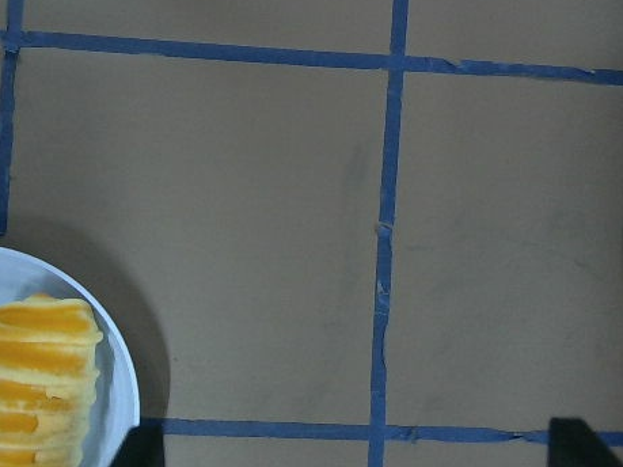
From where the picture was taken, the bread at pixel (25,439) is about 34.4 cm away.
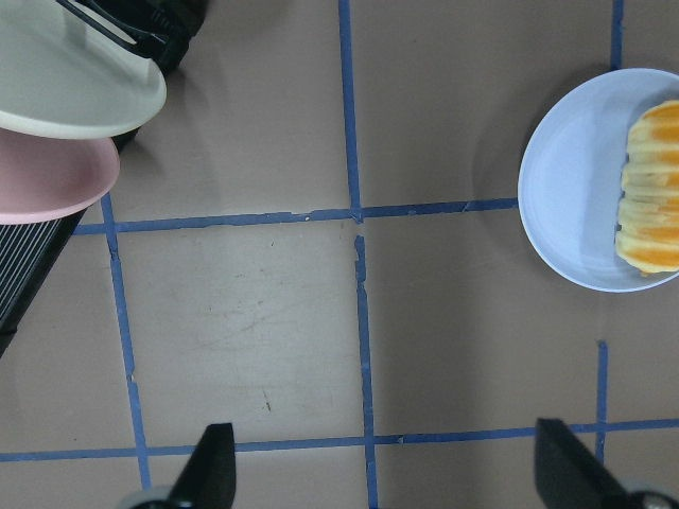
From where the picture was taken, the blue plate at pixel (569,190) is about 46.8 cm away.
